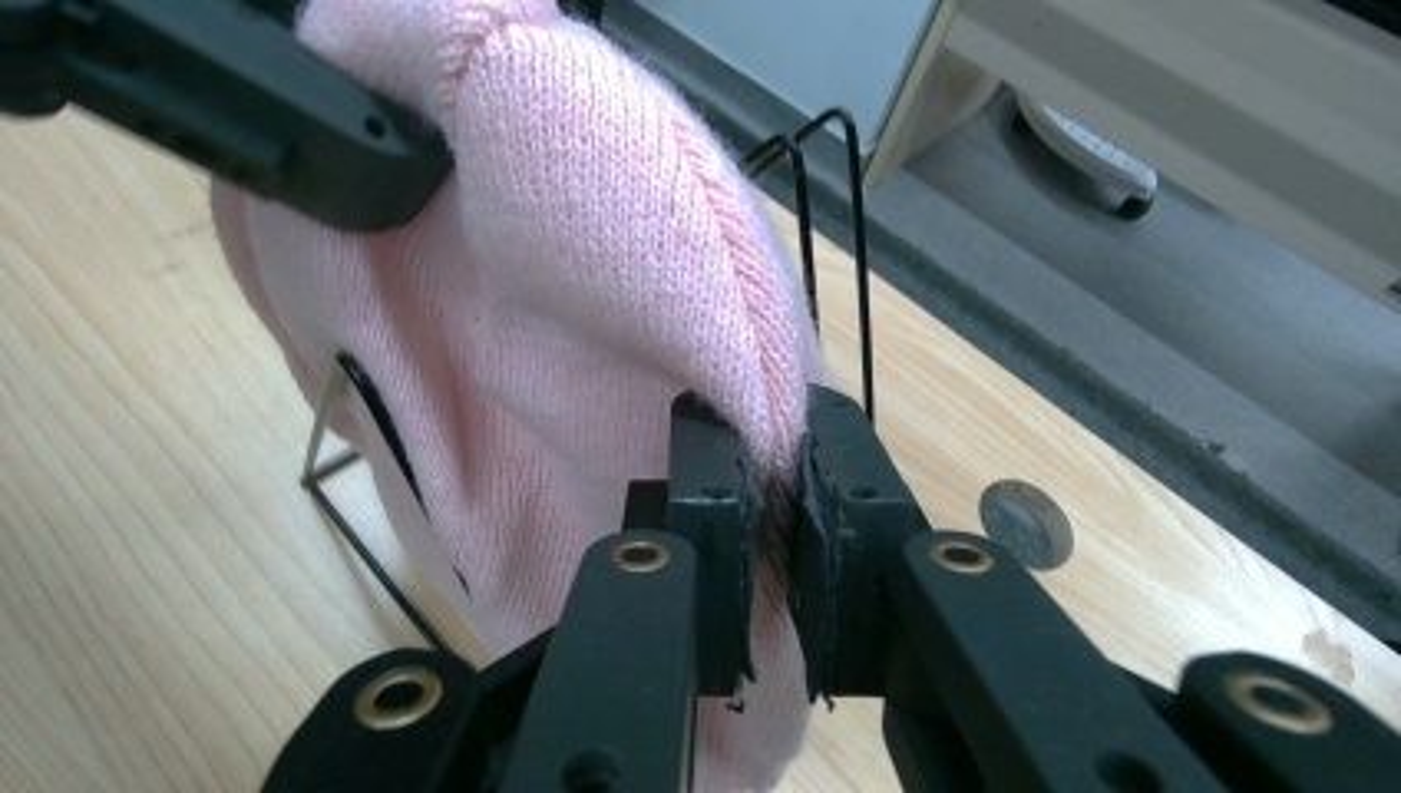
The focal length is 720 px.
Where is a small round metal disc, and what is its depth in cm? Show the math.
Pixel: (1022, 527)
Edges: (985, 488), (1069, 557)
Size in pixels = √((1069 - 985)² + (557 - 488)²) = 109 px
Real size ≈ 5.1 cm
Depth = focal length × real size / size in pixels = 720 × 5.1 / 109 = 33.7 cm
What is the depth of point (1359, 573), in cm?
114.4
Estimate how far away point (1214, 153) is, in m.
1.078
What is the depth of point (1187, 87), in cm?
105.5
